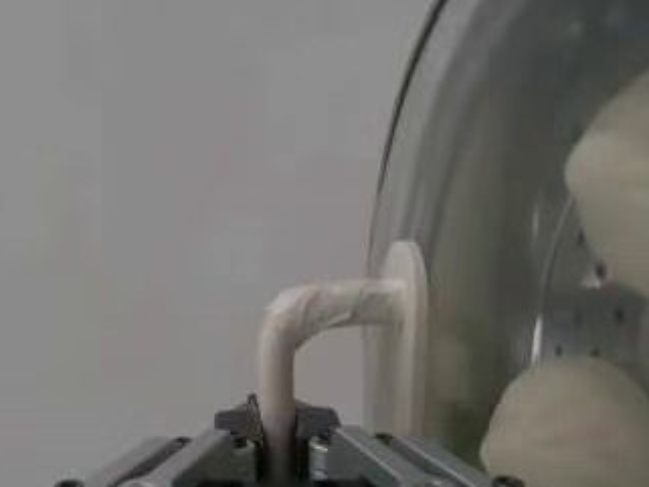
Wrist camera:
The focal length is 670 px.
How long would a straight line from pixel 231,300 to the perforated tray near 635,322 be?
[a] 18.3 centimetres
[b] 38.8 centimetres
[c] 26.7 centimetres
c

How long would a straight line from pixel 178,138 to pixel 395,75 be?
[a] 8.2 centimetres
[b] 16.4 centimetres
b

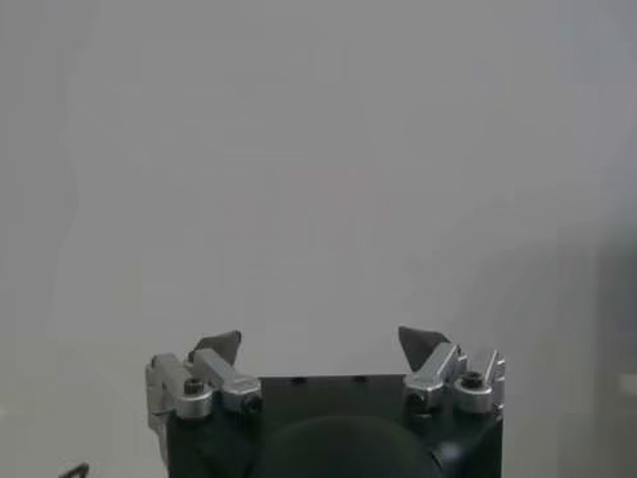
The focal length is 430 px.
How long would a straight line from pixel 153,86 to pixel 439,174 be?
[a] 26.6 centimetres
[b] 37.8 centimetres
[c] 18.8 centimetres
b

How long would a straight line from pixel 309,121 to pixel 572,412 be?
[a] 98.3 centimetres
[b] 51.7 centimetres
[c] 187.2 centimetres
[d] 27.1 centimetres
b

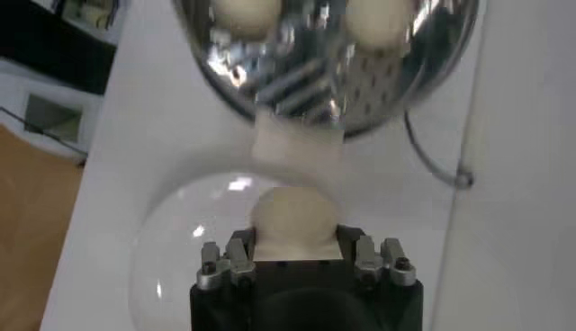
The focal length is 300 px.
How long would a straight line from the steamer near 324,63 to pixel 347,284 be?
[a] 26.1 centimetres
[b] 47.6 centimetres
a

How long would a straight line from pixel 408,278 to pixel 503,259 be?
[a] 70.6 centimetres
[b] 150.9 centimetres
[c] 33.0 centimetres
c

